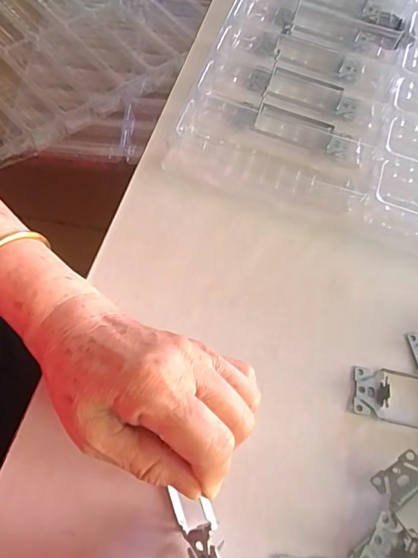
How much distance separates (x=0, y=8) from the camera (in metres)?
0.729

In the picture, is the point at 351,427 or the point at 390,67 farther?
the point at 390,67

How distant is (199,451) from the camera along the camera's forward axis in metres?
0.210

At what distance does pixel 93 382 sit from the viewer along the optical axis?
0.740ft

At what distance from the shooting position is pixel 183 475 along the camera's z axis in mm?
230

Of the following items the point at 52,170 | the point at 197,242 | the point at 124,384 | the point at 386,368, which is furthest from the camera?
the point at 52,170

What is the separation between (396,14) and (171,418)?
0.496 meters

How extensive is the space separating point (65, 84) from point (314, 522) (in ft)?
2.270

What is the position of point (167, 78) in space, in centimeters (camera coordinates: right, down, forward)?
(-6.4, -31.0, 67.6)

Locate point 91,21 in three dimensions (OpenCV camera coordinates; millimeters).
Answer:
(-193, -422, 715)

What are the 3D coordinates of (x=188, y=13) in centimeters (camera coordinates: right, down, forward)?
(-3.6, -46.0, 75.7)

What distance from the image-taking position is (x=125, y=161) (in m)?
0.638

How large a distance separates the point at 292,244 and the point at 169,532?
220 millimetres

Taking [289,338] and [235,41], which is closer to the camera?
[289,338]

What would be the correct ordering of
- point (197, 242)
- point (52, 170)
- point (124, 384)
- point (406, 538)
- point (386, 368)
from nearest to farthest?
point (124, 384) < point (406, 538) < point (386, 368) < point (197, 242) < point (52, 170)

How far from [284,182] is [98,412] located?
0.244 meters

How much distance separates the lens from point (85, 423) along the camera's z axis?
0.229m

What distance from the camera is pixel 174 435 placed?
0.697ft

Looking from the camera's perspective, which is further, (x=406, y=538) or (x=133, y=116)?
(x=133, y=116)

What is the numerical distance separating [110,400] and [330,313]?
182 mm

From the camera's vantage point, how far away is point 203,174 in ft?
1.230

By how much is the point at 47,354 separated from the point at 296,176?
0.251 meters

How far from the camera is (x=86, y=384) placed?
227 mm
